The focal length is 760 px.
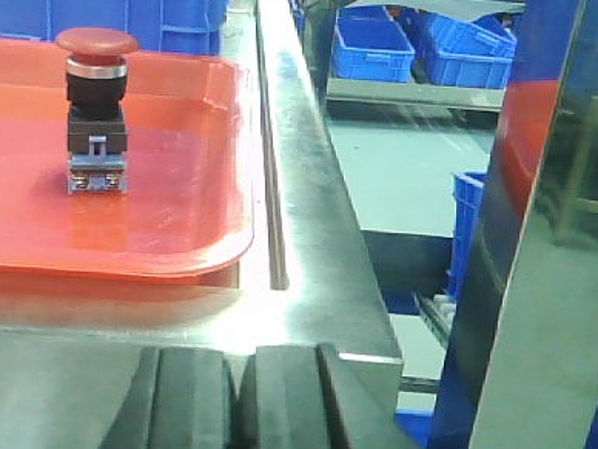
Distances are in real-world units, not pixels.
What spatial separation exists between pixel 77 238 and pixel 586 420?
214 mm

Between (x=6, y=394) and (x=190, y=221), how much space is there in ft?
0.409

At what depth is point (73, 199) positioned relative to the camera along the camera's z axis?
364 millimetres

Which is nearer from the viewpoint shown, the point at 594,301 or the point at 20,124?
the point at 594,301

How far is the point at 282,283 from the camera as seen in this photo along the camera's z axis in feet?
0.922

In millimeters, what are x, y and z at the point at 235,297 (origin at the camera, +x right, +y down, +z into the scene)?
(-23, 26, 275)

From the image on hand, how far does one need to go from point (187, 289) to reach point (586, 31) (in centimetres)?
15.1

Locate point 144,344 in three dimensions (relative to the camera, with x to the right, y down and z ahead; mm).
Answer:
(-53, 41, 256)

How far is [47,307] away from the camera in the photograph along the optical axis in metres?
0.258

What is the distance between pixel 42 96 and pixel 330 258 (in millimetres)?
297

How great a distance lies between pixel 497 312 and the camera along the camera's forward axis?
274mm

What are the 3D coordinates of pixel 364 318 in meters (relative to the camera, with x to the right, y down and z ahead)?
(0.022, 0.032, 0.260)

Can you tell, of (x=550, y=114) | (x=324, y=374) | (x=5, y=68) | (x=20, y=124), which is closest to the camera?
(x=324, y=374)

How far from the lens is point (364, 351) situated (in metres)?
0.261

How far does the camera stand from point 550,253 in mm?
255

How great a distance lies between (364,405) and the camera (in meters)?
0.096

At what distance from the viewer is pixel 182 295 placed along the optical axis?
268 mm

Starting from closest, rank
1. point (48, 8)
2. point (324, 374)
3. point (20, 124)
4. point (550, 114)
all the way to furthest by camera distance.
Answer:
point (324, 374), point (550, 114), point (20, 124), point (48, 8)

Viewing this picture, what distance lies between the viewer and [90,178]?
1.204 ft

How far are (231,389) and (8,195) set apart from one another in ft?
0.969

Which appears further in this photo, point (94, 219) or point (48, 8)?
point (48, 8)

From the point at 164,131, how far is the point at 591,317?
28.9 cm

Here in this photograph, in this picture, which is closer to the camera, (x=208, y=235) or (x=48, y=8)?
(x=208, y=235)
